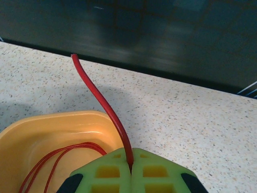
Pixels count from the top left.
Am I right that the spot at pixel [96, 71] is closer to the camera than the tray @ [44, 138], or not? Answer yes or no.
No

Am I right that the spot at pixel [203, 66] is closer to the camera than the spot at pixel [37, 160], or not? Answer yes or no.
No

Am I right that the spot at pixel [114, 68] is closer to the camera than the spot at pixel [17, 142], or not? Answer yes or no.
No

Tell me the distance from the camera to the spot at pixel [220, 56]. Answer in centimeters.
24.8 cm

